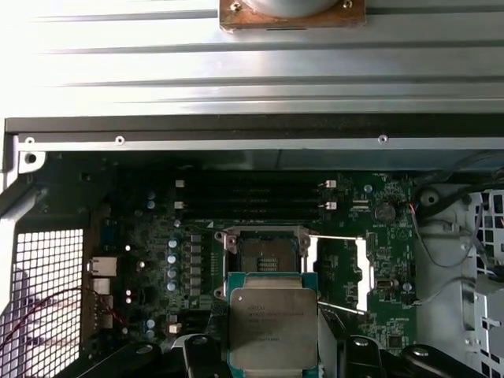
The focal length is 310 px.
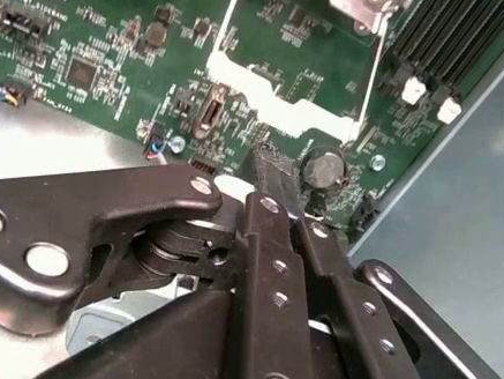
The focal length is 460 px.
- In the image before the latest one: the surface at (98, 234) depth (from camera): 296 mm
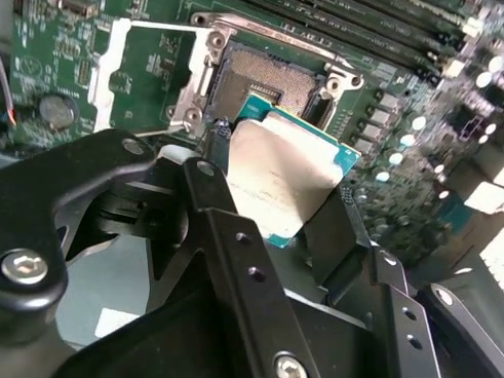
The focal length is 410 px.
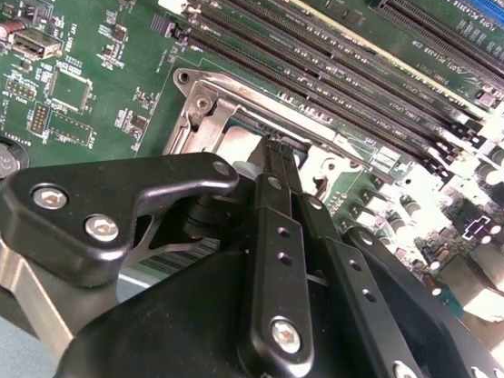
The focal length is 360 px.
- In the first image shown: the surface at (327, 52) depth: 336 mm
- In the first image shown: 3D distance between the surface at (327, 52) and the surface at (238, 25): 102 mm
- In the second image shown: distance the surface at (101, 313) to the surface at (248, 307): 107 mm
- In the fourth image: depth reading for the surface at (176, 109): 169 mm
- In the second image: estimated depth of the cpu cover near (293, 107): 217 mm
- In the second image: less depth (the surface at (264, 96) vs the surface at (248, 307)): the surface at (248, 307)
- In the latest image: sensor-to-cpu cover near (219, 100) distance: 160 mm
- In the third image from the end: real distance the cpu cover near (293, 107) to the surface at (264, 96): 15 mm
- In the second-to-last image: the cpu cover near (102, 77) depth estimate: 181 mm
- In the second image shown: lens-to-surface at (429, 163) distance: 229 mm
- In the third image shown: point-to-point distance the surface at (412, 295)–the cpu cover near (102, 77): 153 mm
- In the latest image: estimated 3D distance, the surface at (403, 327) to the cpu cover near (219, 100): 113 mm
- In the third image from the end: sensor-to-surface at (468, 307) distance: 175 mm
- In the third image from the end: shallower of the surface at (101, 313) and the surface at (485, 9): the surface at (101, 313)
